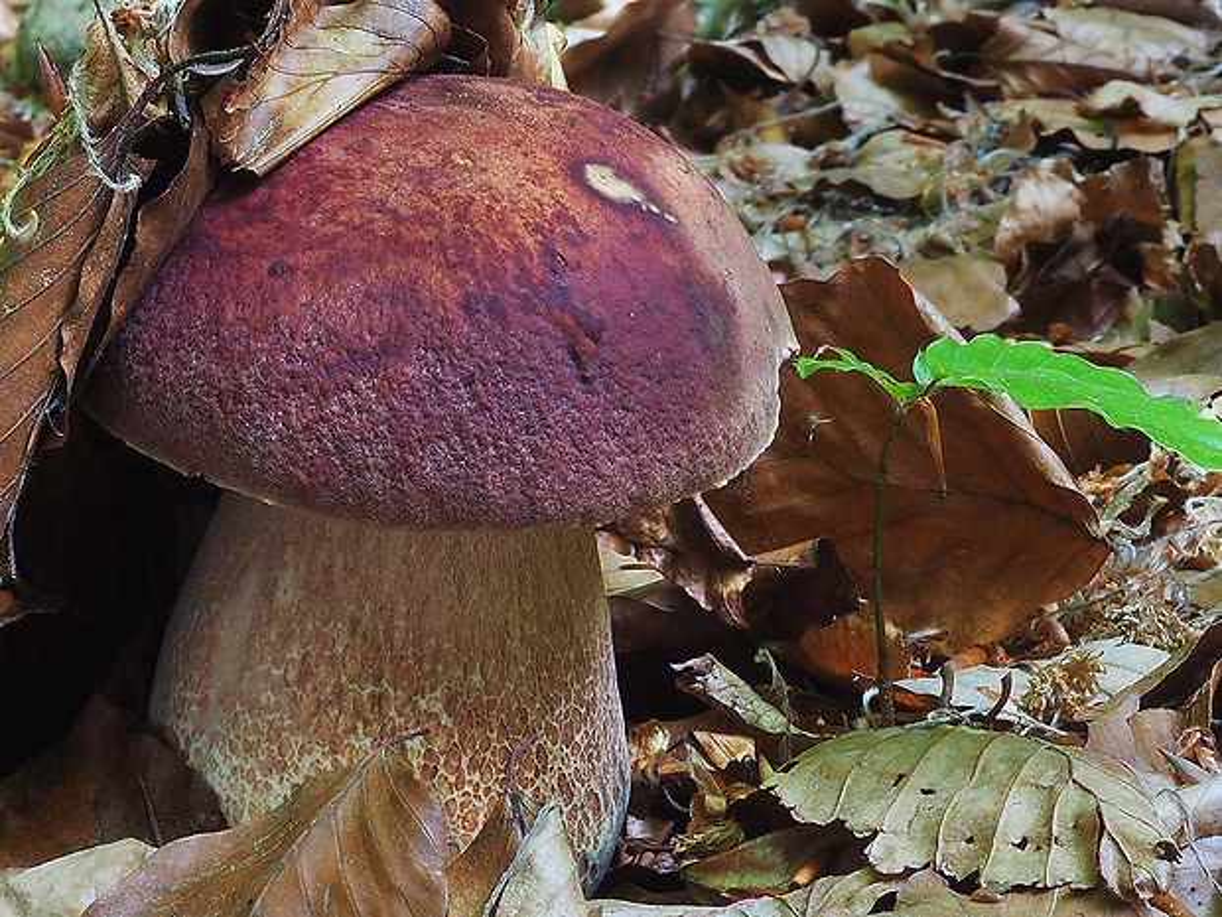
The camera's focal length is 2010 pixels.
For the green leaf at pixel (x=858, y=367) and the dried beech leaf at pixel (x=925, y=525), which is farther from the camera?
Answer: the dried beech leaf
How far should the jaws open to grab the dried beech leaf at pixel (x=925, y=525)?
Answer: about 5.2 centimeters
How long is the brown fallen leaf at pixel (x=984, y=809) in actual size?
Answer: about 6.3 centimeters
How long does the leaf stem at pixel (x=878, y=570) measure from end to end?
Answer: about 5.6 centimeters
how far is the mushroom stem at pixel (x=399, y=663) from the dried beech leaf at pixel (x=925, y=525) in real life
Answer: about 11.8 centimeters
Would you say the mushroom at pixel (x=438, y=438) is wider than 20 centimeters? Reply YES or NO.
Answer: NO
